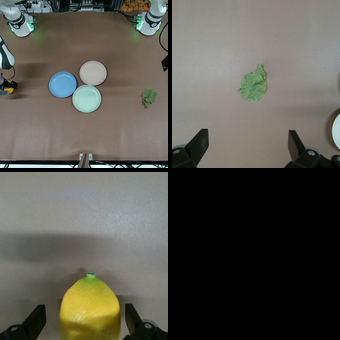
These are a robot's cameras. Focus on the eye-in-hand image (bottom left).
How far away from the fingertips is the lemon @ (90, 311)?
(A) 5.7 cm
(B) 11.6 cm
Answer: A
